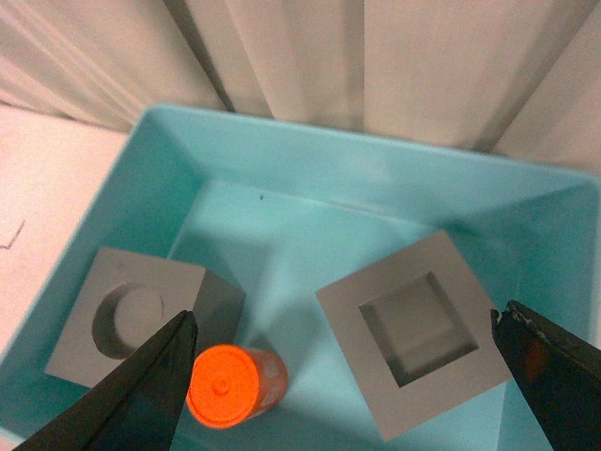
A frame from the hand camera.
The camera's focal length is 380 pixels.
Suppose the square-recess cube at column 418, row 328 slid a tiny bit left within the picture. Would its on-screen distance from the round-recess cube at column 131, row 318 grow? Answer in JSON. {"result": "no"}
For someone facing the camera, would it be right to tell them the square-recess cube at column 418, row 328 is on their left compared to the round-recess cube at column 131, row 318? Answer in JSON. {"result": "yes"}
